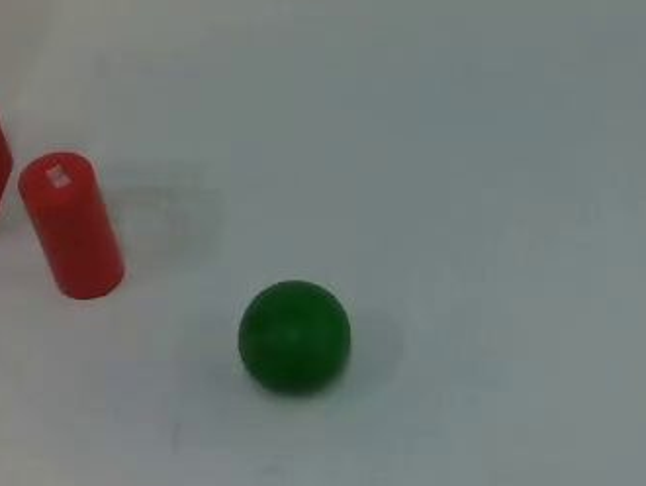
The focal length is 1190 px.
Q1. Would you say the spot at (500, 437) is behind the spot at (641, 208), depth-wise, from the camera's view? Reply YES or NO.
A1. NO

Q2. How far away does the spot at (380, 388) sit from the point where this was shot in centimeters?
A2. 46.4 cm

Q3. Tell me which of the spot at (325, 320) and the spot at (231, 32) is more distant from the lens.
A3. the spot at (231, 32)

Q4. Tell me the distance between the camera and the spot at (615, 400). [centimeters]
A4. 45.4 cm

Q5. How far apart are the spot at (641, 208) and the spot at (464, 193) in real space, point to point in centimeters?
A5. 7.9 cm

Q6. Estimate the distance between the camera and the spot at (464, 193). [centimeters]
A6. 53.5 cm

